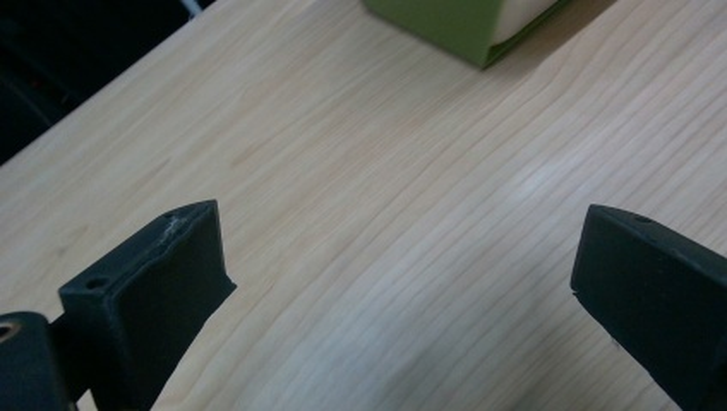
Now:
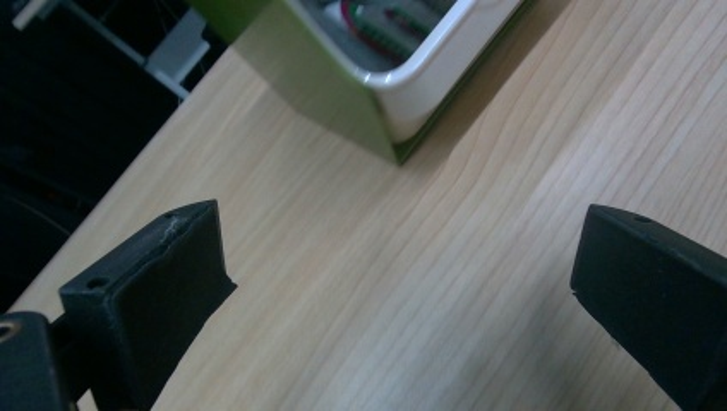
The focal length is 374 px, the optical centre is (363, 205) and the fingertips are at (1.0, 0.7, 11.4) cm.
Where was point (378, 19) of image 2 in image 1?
out of view
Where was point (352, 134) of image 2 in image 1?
[432, 36]
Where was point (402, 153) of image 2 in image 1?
[491, 55]
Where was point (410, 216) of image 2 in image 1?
[489, 115]
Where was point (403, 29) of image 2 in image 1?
out of view
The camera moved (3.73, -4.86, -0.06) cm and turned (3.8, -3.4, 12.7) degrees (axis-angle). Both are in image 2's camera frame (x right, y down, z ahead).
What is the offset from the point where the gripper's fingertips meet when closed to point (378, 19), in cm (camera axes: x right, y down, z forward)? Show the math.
Same point in image 1: out of view, so can't triangulate
Depth ≈ 15.1 cm
Right of the camera = (x − centre x) × depth ÷ focal length = (378 − 363) × 15.1 ÷ 374 = 0.6 cm
Down from the camera = (y − centre y) × depth ÷ focal length = (19 − 205) × 15.1 ÷ 374 = -7.5 cm
From the fingertips = (right, down, depth) − fingertips = (0.6, -7.5, 15.1) − (1.0, 0.7, 11.4) = (-0.4, -8.2, 3.7) cm
If I closed now, would that point be between the fingertips? no
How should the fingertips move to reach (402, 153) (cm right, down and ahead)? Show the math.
Same point in image 1: (491, 55)
Lens distortion: small
With the camera's turn undone = (491, 55) rotated by (-3.8, 3.4, -12.7) degrees = (479, 54)
Parallax in y = 54 − 153 = -99 px
Pixels from centre = 54 − 205 = -151 px
Depth = (focal length × move down − pixels from centre × move ahead) ÷ parallax = (374 × (-4.86) − (-151) × (-0.06)) ÷ (-99) = (-1817.64 − 9.06) ÷ (-99) = -1826.7 ÷ (-99) = 18.5 cm
Right of the camera = (x − centre x) × depth ÷ focal length = (402 − 363) × 18.5 ÷ 374 = 1.9 cm
Down from the camera = (y − centre y) × depth ÷ focal length = (153 − 205) × 18.5 ÷ 374 = -2.6 cm
From the fingertips = (right, down, depth) − fingertips = (1.9, -2.6, 18.5) − (1.0, 0.7, 11.4) = (0.9, -3.3, 7.1) cm
If I closed now, would that point be between the fingertips? no
